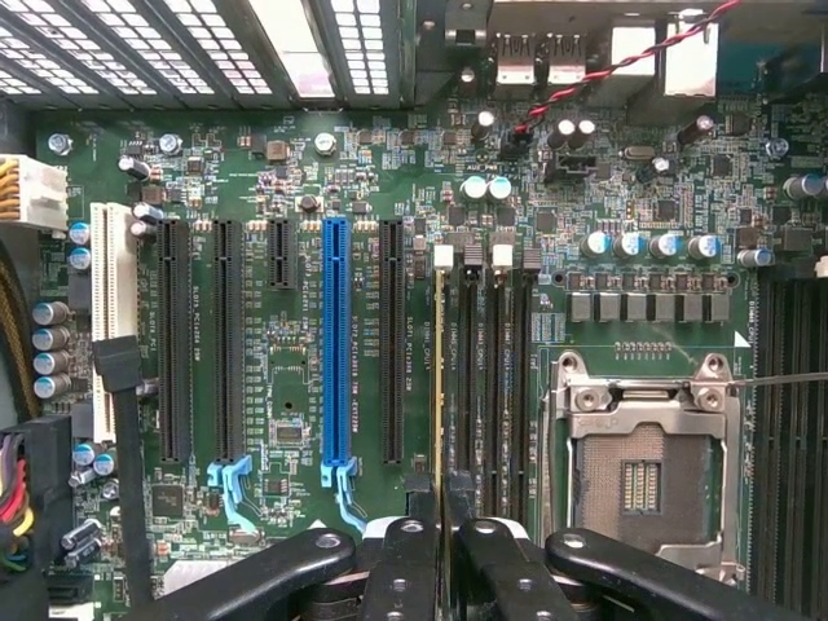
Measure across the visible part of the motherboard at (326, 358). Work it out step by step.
Real size ≈ 26.6 cm
Edges: (50, 367), (754, 346)
Size in the image = √((754 − 50)² + (367 − 346)²) = 704 px
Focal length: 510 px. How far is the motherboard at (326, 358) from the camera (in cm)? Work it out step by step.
Distance = focal length × real size / size in the image = 510 × 26.6 / 704 = 19.3 cm
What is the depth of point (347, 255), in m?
0.185
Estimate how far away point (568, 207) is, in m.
0.193
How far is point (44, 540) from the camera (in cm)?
17.9
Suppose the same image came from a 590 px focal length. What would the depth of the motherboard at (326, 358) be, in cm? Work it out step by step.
Distance = focal length × real size / size in the image = 590 × 26.6 / 704 = 22.3 cm
